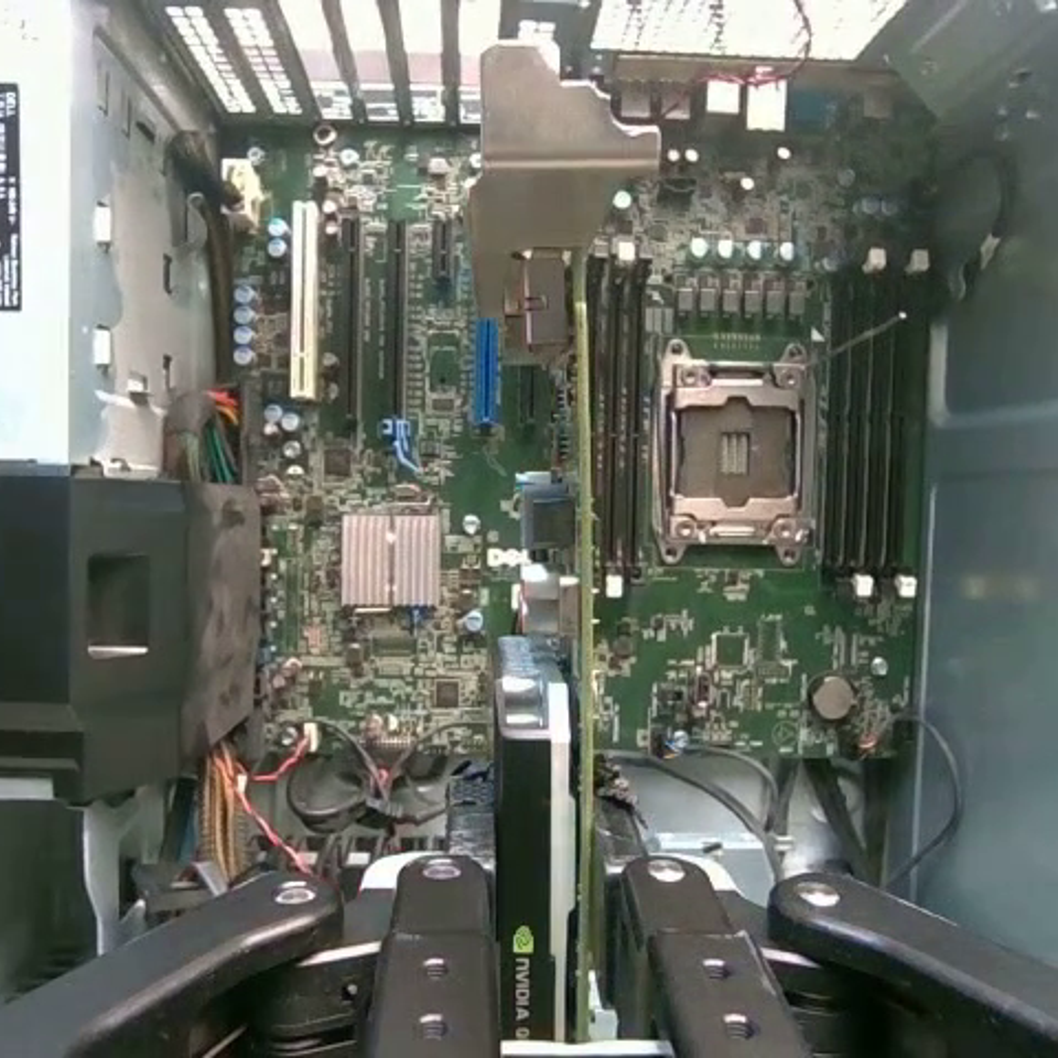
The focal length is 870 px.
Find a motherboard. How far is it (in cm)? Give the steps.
Location: (754, 292)
Edge pixels: (243, 423), (920, 423)
Size in the image = 920 - 243 = 677 px
Real size ≈ 30.8 cm
Depth = focal length × real size / size in the image = 870 × 30.8 / 677 = 39.6 cm
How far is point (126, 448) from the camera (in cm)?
29.0
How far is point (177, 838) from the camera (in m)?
0.336
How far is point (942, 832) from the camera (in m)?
0.378
